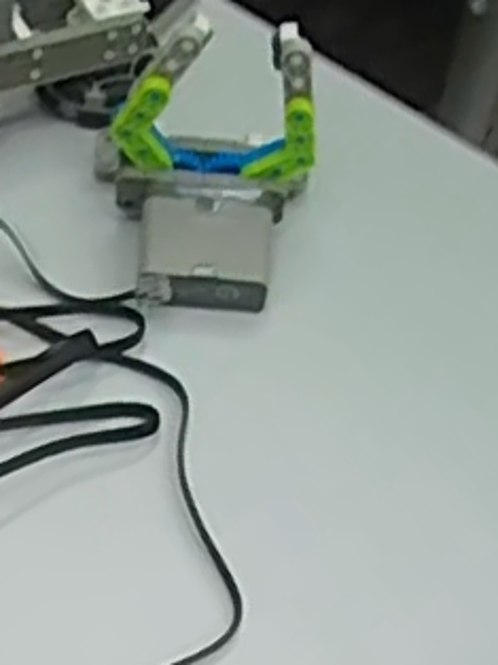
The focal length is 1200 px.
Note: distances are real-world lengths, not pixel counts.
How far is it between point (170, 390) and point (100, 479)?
5.0 cm

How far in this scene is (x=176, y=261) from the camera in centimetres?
50.4

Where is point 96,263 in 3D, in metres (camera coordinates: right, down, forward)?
(-0.066, -0.030, 0.523)

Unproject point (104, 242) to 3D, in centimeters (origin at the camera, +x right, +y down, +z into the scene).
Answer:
(-6.3, -3.9, 53.0)

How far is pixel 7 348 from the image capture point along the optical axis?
0.49 metres

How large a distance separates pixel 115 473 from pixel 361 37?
4.285ft

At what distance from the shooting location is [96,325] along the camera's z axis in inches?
19.55

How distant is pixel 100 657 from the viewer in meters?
0.40

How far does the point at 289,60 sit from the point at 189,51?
0.04 m

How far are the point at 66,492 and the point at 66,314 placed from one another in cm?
8.7

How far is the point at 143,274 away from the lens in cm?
50.3

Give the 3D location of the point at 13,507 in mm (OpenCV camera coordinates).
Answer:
(-86, 64, 437)

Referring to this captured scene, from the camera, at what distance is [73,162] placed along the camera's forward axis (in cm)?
56.8

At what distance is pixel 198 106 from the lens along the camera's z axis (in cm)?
71.1

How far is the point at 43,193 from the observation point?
0.56 m

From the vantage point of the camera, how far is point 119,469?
1.484 ft
